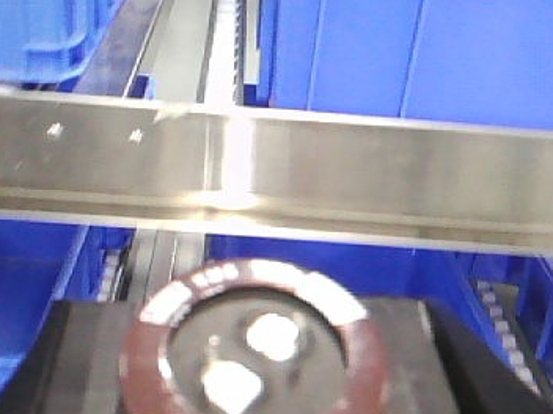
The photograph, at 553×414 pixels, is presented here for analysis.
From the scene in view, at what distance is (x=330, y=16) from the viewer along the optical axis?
1.720 feet

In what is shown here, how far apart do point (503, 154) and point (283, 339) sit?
19.26 inches

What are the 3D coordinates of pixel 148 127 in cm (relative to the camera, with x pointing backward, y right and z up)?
(-53.7, -8.9, 5.5)

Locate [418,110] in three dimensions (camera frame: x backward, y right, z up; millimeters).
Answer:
(-561, 102, 70)

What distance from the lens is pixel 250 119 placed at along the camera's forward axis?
536 millimetres

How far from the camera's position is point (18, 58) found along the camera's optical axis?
568 millimetres

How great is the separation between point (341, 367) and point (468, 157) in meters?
0.483

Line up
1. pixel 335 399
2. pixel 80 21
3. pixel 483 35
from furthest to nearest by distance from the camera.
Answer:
1. pixel 80 21
2. pixel 483 35
3. pixel 335 399

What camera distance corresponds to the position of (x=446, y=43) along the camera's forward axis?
533 mm

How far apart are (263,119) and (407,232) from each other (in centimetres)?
13.6

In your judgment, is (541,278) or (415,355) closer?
(415,355)

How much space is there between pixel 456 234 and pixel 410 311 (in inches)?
19.02

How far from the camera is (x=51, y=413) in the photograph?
3.43 inches

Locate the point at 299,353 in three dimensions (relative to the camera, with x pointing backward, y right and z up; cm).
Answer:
(-9.5, 0.3, -1.7)

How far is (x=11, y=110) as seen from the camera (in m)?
0.523

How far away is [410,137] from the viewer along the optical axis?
54.4cm

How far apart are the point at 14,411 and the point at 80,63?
54.0 cm

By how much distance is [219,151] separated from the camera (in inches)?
21.52

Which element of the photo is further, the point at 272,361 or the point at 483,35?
the point at 483,35

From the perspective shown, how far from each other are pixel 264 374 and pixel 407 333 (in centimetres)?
2.2

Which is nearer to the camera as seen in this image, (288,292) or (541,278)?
(288,292)

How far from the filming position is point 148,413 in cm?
8.7

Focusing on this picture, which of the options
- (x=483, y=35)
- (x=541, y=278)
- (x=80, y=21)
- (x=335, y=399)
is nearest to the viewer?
(x=335, y=399)
